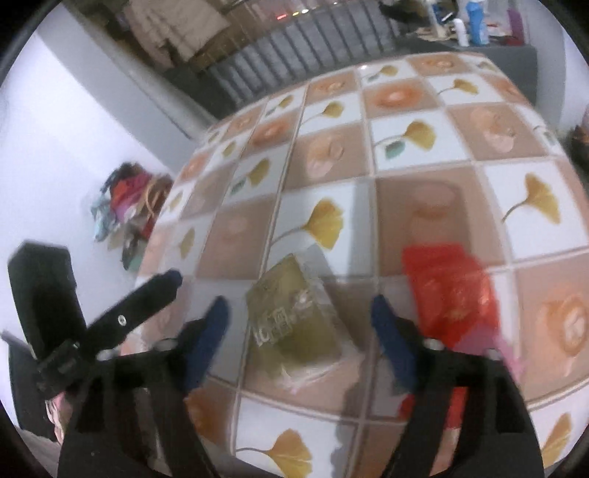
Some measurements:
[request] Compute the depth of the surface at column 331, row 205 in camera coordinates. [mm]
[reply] It's roughly 197mm from the lens.
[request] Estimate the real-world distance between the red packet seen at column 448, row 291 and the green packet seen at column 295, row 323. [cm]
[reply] I'd say 8.8cm.
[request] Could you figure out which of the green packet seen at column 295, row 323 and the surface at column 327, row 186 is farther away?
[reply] The surface at column 327, row 186 is farther.
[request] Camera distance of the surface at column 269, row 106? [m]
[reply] Maybe 0.396m.
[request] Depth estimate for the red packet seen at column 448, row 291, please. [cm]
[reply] 9.9cm.
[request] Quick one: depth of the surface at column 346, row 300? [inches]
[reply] 5.9in from the camera.
